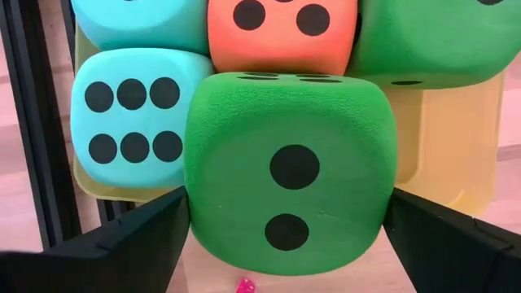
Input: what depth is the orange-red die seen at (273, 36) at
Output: 4.5 inches.
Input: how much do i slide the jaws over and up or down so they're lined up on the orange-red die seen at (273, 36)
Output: Left 0.2 inches / up 2.5 inches.
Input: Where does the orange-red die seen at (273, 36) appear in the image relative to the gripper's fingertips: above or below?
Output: Above.
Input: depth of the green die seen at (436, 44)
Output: 4.9 inches.
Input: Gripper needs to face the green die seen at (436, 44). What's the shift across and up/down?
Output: Right 2.9 inches / up 2.3 inches.
